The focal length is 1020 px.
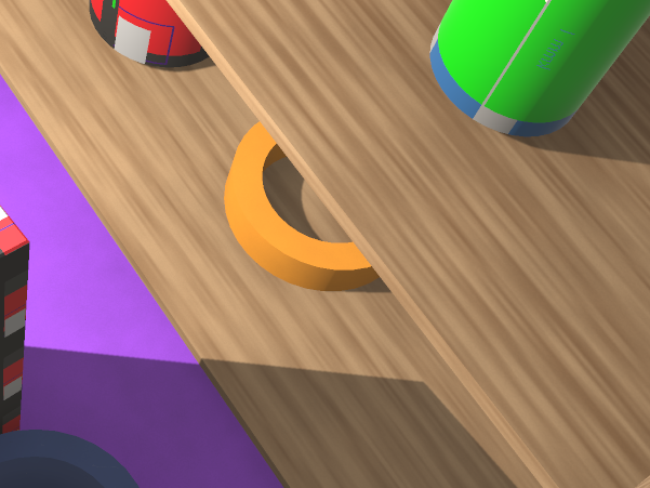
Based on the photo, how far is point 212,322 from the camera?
53.0 centimetres

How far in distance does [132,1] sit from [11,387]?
24.4 centimetres

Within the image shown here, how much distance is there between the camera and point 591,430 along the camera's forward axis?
0.336m

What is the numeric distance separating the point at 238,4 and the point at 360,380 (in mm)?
225

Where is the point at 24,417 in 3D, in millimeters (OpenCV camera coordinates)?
(-144, 83, 485)

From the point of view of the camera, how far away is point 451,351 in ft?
1.108

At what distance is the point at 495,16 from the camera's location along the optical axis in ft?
1.153

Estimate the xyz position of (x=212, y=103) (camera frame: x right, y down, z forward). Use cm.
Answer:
(-6.7, -8.4, 60.5)

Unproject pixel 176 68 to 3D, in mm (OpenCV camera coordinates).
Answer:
(-89, -105, 611)

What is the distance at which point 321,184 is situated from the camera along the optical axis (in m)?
0.359

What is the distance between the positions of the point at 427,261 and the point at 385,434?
0.194 metres

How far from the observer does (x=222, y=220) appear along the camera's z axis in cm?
56.4

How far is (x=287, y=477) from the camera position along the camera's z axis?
19.58 inches

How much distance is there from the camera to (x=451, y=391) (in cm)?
54.8

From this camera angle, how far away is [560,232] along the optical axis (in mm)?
377
